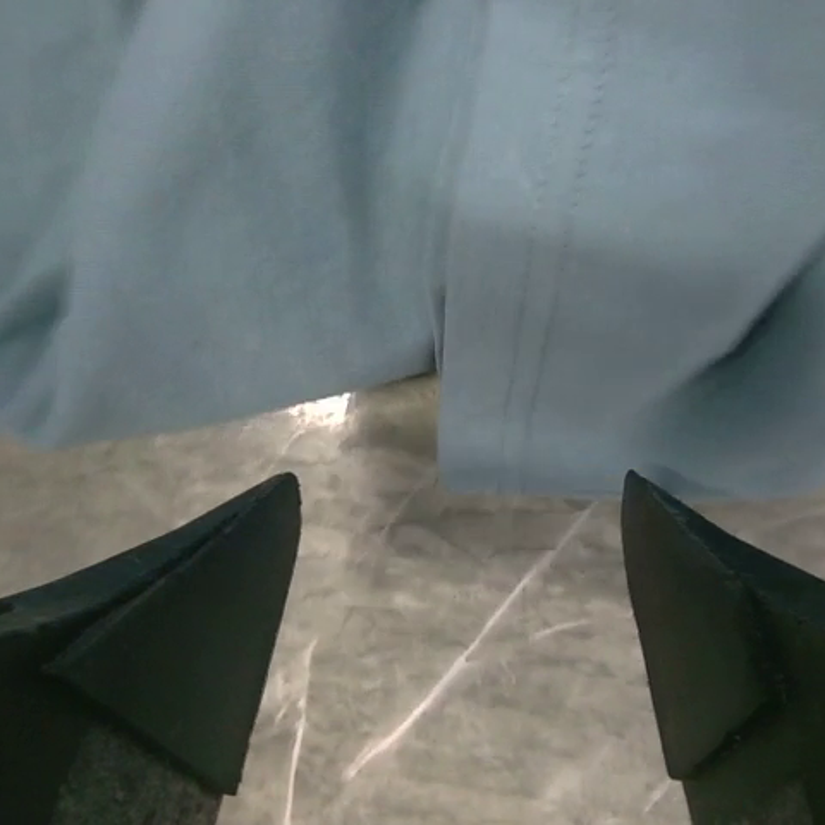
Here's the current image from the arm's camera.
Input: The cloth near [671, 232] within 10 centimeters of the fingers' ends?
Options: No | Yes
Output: Yes
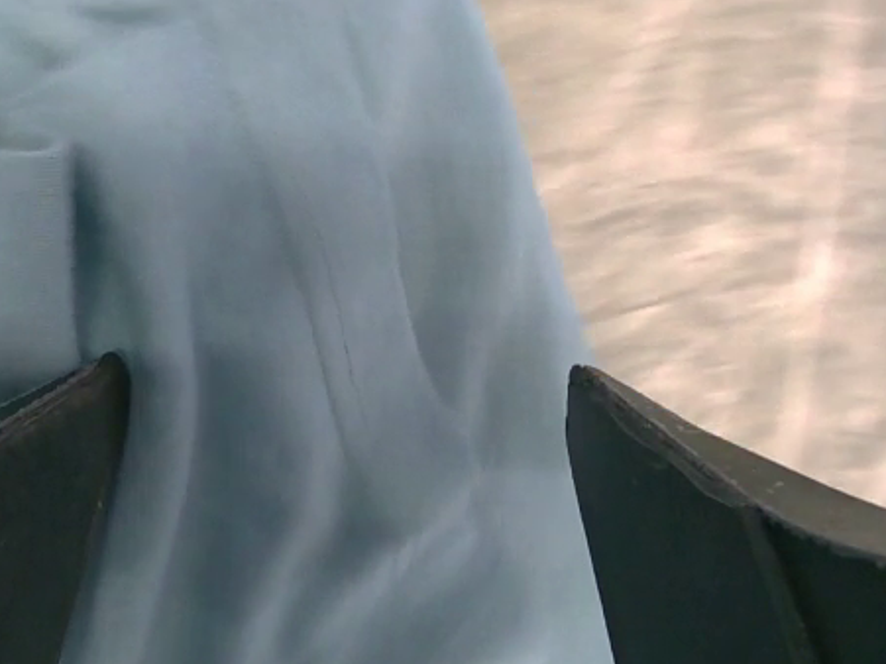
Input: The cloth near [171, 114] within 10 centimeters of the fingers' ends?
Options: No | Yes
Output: Yes
